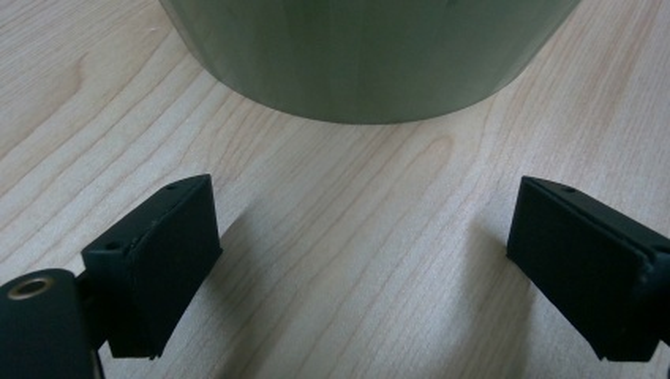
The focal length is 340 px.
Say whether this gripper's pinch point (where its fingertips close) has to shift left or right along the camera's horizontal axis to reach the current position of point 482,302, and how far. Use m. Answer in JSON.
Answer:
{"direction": "right", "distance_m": 0.031}

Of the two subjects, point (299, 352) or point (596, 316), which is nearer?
point (596, 316)

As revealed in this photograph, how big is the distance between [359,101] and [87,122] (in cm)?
9.5

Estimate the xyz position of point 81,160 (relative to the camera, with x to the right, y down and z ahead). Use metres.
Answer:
(-0.084, -0.010, 0.112)

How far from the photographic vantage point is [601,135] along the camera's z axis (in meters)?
0.116

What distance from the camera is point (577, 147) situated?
11.4cm

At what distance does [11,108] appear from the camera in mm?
122

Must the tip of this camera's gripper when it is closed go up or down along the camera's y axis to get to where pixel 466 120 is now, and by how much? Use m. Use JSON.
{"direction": "up", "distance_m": 0.031}

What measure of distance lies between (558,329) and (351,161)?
7.4cm

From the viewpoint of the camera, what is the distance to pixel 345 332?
90 mm

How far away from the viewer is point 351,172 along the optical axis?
110 mm

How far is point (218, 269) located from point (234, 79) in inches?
2.49

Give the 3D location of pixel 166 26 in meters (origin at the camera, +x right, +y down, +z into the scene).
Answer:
(-0.069, -0.067, 0.139)

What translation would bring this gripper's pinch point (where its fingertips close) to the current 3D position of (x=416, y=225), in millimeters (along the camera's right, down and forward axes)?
(15, 3, -11)

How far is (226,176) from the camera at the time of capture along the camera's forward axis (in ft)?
0.360

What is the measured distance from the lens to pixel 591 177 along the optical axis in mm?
109

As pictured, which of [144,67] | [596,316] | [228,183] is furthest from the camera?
[144,67]

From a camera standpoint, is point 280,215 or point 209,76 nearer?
point 280,215

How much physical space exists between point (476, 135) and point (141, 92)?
12.0 cm

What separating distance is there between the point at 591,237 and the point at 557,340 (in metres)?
0.039

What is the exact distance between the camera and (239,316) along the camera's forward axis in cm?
9.2

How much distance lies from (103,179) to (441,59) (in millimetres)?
109

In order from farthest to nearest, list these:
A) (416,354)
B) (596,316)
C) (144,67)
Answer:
(144,67)
(416,354)
(596,316)

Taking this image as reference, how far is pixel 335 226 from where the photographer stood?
0.336 feet

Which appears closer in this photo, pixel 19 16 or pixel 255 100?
pixel 255 100

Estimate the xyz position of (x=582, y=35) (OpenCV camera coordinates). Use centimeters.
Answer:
(9.9, -6.2, 13.7)

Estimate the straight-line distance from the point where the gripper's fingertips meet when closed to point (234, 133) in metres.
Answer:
0.051
